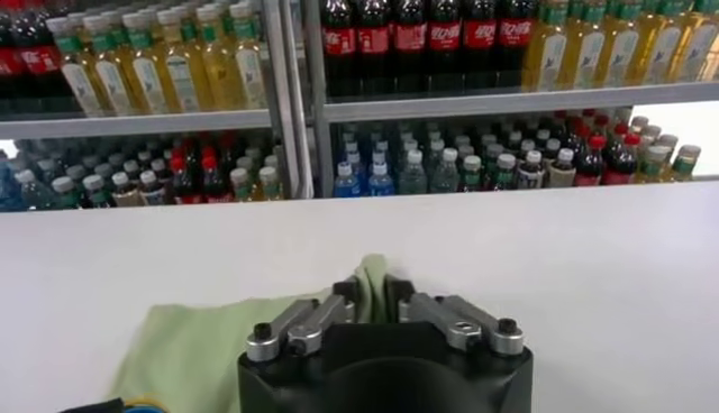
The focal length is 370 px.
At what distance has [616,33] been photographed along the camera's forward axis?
0.695 metres

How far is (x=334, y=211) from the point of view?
1.516 ft

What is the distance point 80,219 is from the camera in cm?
47.4

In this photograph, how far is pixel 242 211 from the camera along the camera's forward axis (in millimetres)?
471

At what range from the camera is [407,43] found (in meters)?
0.698

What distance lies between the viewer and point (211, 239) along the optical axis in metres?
0.434

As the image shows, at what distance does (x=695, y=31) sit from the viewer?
68.8 cm
